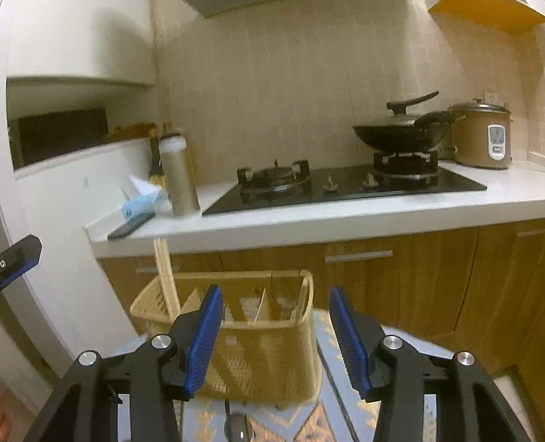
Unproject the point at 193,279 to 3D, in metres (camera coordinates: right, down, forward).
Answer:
(-0.089, 0.065, 0.278)

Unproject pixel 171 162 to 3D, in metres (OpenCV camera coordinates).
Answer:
(-0.245, -0.143, 0.586)

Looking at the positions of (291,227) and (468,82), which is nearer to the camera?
(291,227)

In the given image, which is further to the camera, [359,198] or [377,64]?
[377,64]

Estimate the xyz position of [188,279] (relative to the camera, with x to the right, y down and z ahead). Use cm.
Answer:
(-9.7, 6.6, 28.0)

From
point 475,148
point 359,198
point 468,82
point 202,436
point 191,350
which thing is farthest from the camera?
point 468,82

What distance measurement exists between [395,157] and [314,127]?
1.213 ft

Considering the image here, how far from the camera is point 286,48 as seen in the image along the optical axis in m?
0.869

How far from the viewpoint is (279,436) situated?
20.6 cm

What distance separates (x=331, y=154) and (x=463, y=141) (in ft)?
1.752

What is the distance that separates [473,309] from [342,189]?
0.507m

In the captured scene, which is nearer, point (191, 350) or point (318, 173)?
point (191, 350)

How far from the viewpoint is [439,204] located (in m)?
0.449

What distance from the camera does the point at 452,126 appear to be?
2.541ft

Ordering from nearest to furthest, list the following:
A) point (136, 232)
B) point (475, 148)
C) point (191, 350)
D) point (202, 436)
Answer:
point (191, 350)
point (202, 436)
point (136, 232)
point (475, 148)

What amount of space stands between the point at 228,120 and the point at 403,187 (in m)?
0.747

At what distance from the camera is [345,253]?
51.0 cm

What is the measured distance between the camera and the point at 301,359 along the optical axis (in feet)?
0.687

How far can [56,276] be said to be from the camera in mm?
464

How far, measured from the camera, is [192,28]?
34.32 inches

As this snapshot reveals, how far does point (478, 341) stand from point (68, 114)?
5.831ft

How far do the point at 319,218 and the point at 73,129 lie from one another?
109.4cm

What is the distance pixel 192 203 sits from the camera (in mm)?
631
